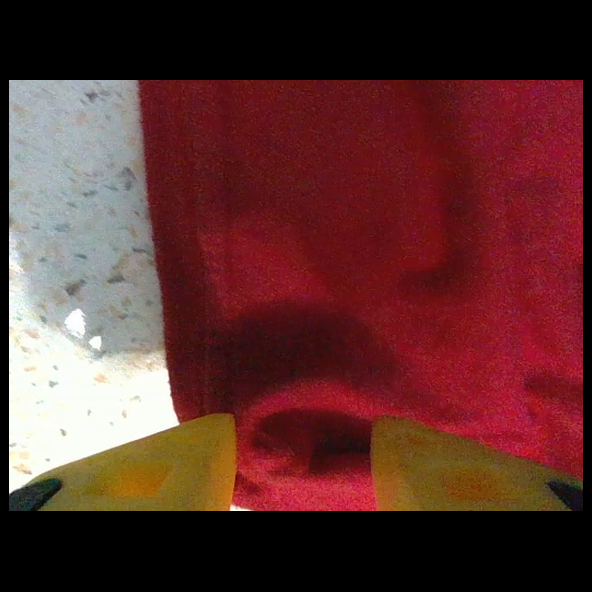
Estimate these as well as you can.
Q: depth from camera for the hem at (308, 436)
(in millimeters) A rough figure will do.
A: roughly 110 mm
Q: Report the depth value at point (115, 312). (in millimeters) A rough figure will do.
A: roughly 97 mm
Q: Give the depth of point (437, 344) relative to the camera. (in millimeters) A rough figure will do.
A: roughly 106 mm
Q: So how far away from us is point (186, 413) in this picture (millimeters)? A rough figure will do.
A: roughly 107 mm
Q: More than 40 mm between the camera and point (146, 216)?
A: yes
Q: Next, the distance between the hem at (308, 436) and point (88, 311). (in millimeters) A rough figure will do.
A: roughly 61 mm
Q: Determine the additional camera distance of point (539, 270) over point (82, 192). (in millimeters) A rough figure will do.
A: roughly 21 mm
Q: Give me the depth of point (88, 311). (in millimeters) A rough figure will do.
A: roughly 95 mm
